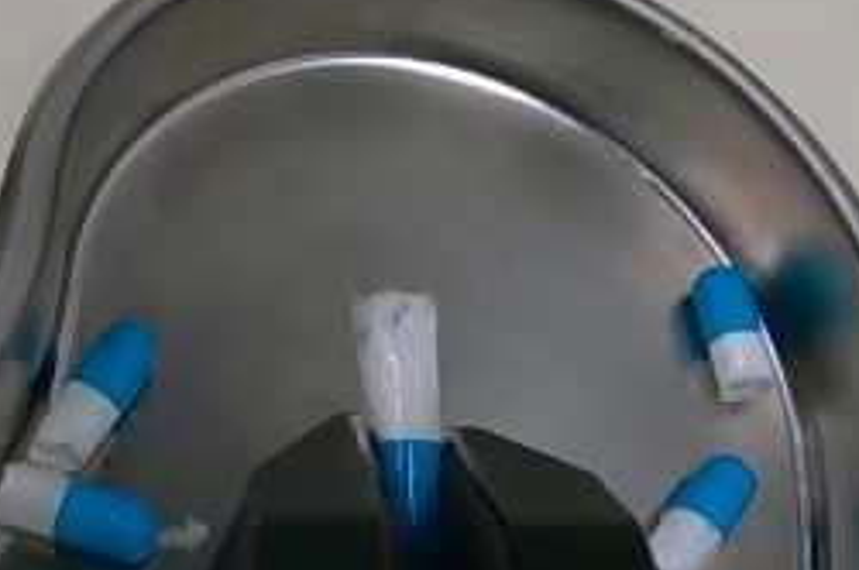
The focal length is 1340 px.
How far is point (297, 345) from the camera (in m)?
0.166
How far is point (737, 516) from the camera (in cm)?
16.0
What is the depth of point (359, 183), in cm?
17.8
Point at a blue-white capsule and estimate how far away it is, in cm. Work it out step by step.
Location: (115, 369)
Edges: (46, 466), (148, 327)
Size in pixels = sqrt((148 - 46)^2 + (466 - 327)^2) = 172 px
Physical size ≈ 2.0 cm
Distance = focal length * physical size / size in pixels = 1340 * 2.0 / 172 = 15.6 cm
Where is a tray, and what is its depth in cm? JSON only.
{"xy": [328, 111], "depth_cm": 18.2}
